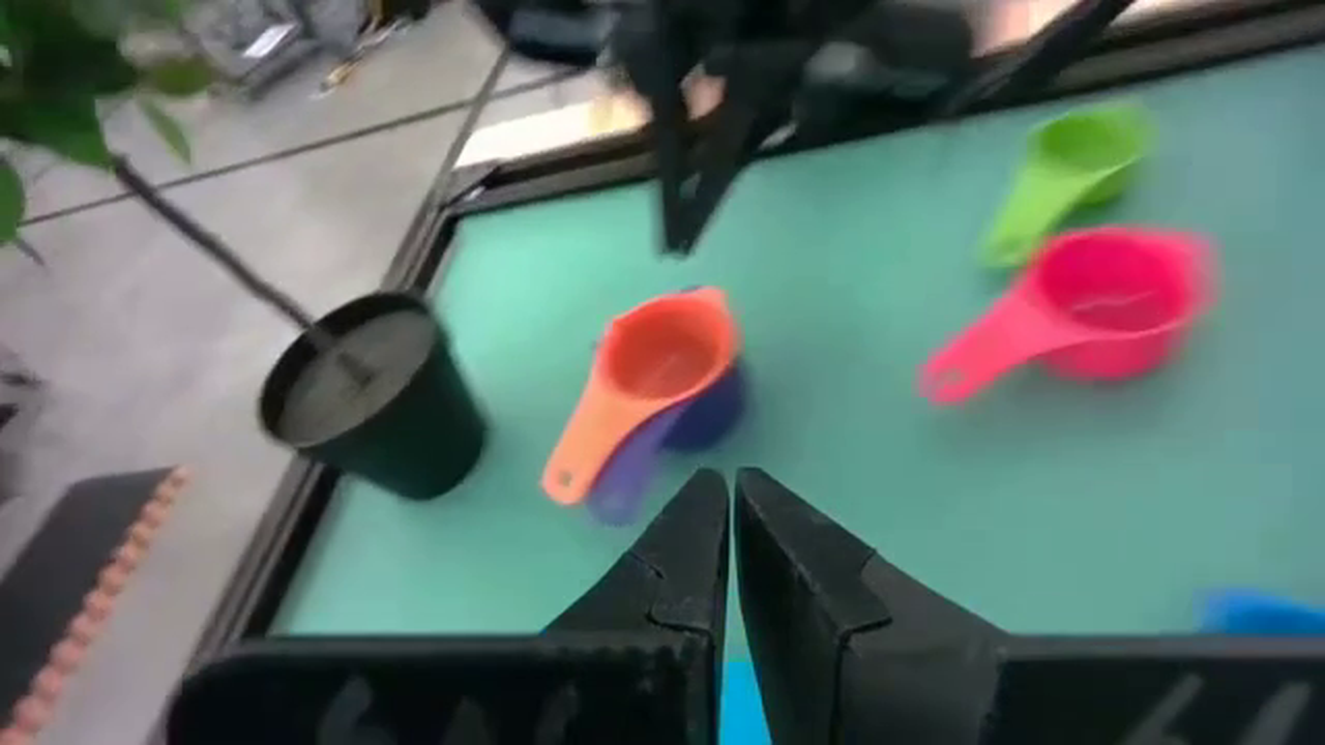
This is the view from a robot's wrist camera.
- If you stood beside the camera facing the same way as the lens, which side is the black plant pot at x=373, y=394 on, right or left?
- left
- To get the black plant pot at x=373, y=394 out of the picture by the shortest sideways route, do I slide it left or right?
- left
